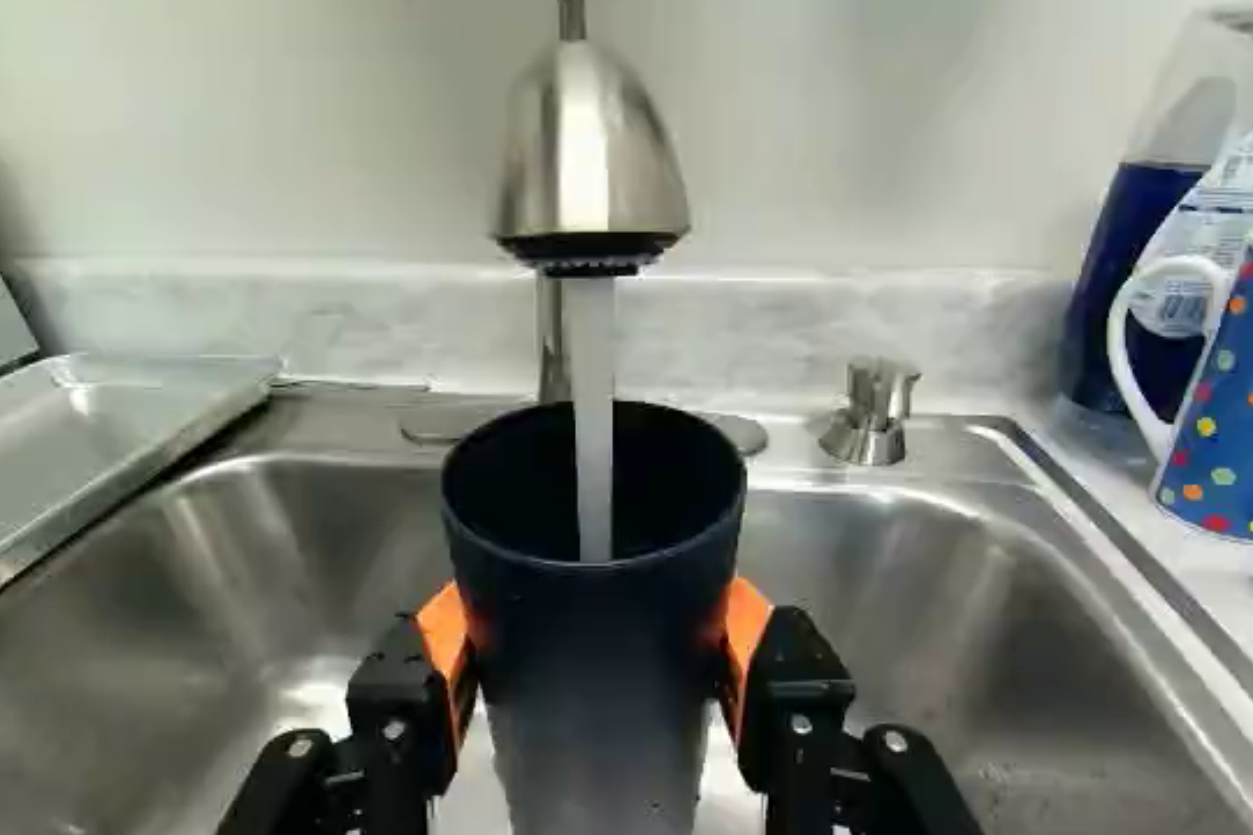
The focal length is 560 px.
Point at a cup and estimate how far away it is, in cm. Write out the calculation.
Pixel: (1223, 483)
Opposite edges: (1210, 260), (1210, 532)
Size in the image = 532 - 260 = 272 px
Real size ≈ 14.1 cm
Depth = focal length · real size / size in the image = 560 · 14.1 / 272 = 29.0 cm
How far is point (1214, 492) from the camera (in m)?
0.285
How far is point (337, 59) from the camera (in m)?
0.385
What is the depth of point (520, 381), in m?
0.465
